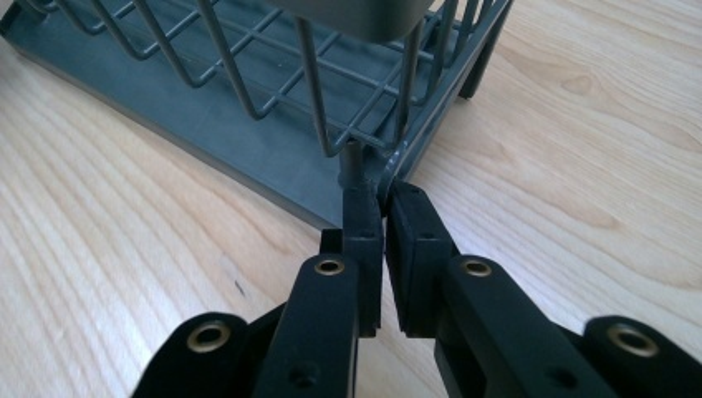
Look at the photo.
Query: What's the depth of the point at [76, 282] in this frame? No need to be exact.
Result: 14 cm.
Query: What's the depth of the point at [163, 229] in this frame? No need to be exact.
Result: 14 cm.
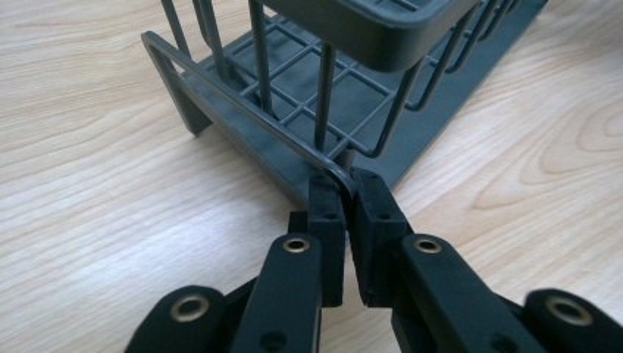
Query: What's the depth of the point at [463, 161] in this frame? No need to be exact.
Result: 16 cm.
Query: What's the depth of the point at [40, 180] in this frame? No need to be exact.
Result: 14 cm.
